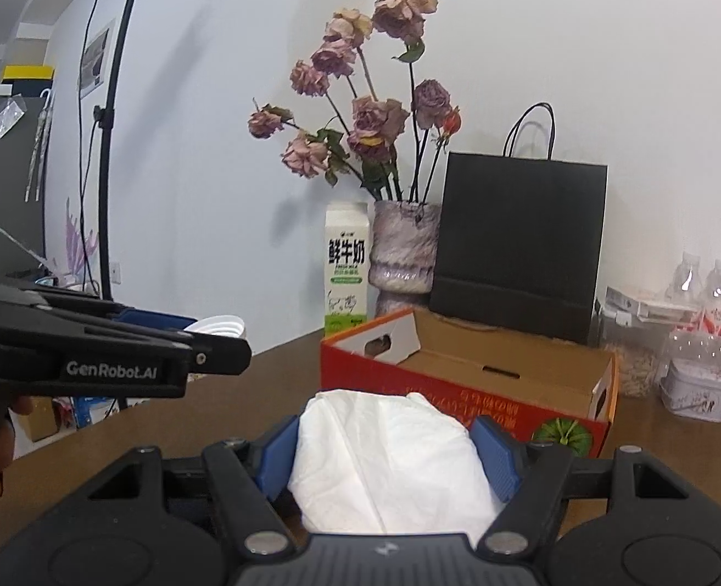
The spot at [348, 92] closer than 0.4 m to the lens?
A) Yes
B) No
B
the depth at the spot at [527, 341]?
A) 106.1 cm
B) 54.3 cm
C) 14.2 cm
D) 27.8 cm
B
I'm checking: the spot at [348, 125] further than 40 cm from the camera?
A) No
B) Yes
B
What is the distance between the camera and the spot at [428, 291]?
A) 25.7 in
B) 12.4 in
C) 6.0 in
A
